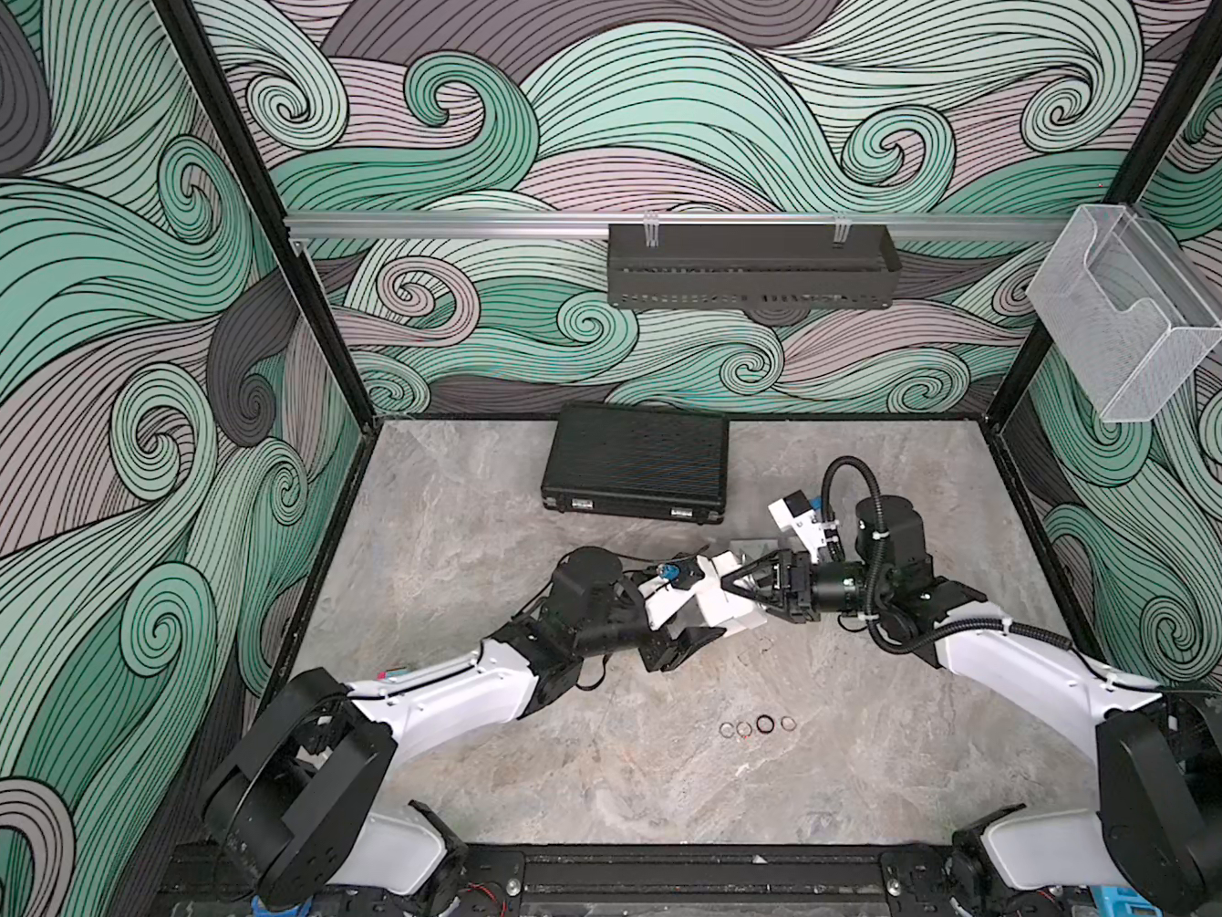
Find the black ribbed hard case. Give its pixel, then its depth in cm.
(629, 472), 112.5 cm
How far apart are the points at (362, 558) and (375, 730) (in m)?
0.642
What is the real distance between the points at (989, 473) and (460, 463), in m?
0.934
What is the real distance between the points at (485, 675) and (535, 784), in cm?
33.0
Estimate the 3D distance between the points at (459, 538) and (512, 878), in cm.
50.1
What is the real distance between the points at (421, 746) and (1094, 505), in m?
1.010
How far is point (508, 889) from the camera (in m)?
0.744
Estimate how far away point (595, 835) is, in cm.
78.8
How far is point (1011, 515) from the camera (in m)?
1.094
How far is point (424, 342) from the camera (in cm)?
116.0
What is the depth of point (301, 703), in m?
0.457
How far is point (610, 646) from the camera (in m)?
0.715
